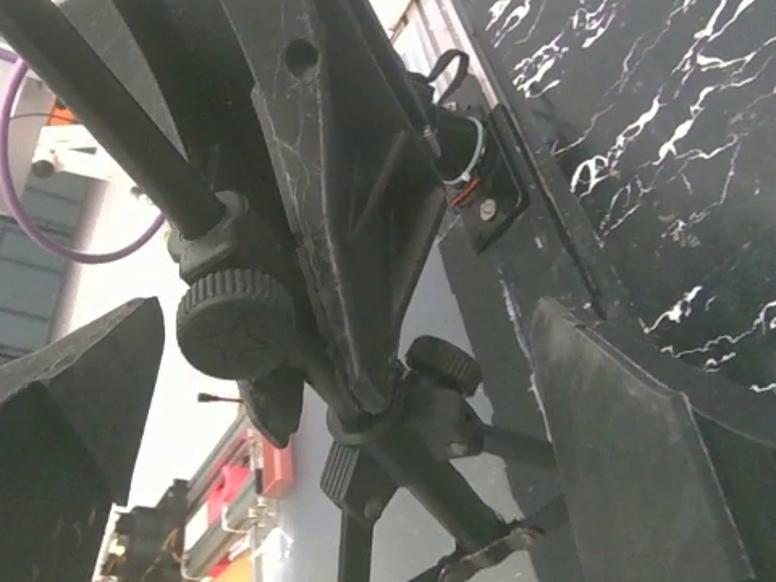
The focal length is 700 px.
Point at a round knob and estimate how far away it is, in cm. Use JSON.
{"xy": [233, 320], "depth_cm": 12.9}
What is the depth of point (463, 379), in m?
0.195
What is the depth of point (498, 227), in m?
0.587
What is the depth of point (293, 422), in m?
0.162
